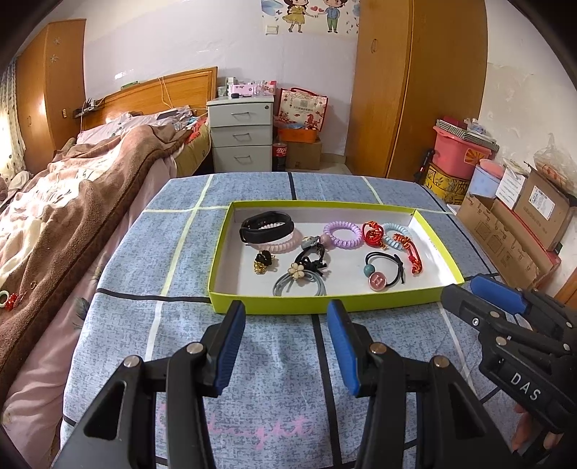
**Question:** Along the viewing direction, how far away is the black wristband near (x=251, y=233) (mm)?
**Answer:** The depth is 250 mm.

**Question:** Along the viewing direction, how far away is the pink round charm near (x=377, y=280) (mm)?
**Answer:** The depth is 222 mm.

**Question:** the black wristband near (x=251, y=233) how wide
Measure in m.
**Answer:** Somewhere near 0.068 m.

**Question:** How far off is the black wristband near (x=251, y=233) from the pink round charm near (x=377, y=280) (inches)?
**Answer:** Around 5.9 in, point to point.

